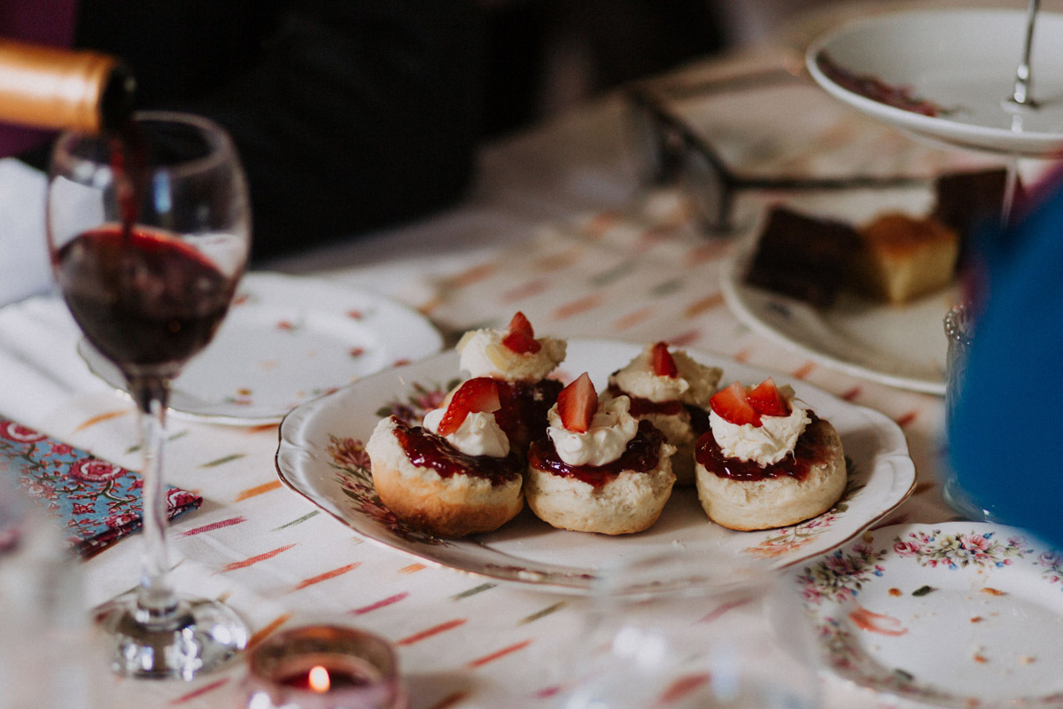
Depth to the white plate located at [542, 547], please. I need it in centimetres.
Its depth is about 61.8 centimetres.

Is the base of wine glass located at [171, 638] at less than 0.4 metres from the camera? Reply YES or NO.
NO

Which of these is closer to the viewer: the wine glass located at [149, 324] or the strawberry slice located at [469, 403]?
That would be the wine glass.

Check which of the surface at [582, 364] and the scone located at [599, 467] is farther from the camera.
It would be the surface at [582, 364].

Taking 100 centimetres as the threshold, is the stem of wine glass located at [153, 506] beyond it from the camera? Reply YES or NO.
NO

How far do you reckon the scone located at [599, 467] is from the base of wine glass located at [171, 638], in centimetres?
I'd say 17.3 centimetres.

